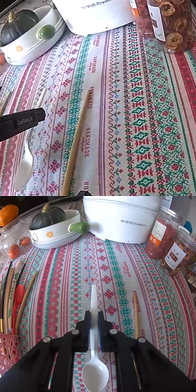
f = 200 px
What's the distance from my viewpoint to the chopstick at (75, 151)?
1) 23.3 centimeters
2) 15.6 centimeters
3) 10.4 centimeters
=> 1
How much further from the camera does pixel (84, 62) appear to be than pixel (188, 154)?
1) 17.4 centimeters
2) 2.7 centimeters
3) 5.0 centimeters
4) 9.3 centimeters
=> 1
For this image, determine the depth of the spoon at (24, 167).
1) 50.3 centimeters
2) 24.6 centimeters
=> 2
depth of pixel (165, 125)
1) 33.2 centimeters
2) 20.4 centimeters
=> 2
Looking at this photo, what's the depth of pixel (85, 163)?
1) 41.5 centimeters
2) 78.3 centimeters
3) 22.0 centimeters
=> 3
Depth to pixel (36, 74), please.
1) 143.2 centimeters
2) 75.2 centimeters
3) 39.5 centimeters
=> 3
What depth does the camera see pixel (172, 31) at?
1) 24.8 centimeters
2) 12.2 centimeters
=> 1
